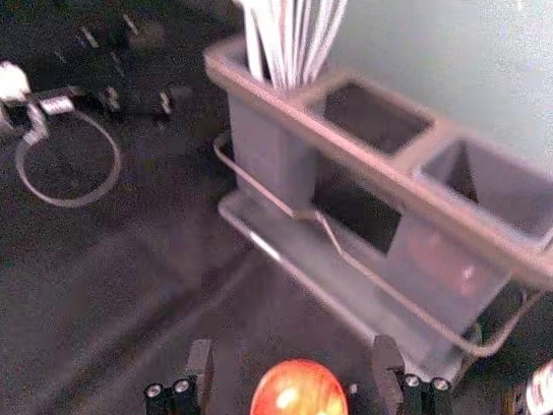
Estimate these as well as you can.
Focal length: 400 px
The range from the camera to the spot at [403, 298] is 240 mm.
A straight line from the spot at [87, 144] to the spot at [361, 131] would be 328 mm long.
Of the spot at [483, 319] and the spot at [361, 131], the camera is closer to the spot at [361, 131].
